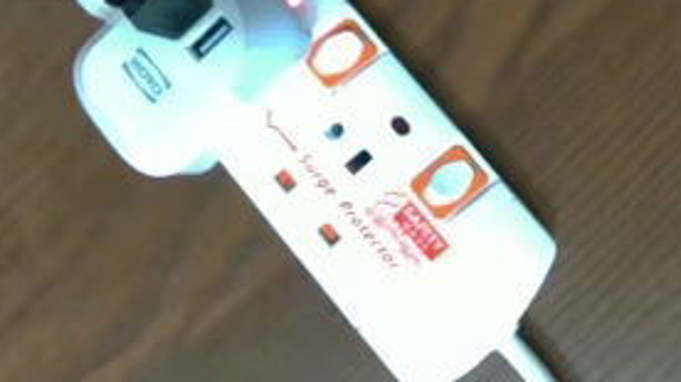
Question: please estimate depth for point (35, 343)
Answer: Approximately 31.2 centimeters.

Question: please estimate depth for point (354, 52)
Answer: Approximately 26.0 centimeters.

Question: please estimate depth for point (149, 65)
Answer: Approximately 23.6 centimeters.

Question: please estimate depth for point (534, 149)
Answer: Approximately 26.9 centimeters.

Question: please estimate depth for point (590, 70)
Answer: Approximately 26.5 centimeters.

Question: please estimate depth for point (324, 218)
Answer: Approximately 25.9 centimeters.

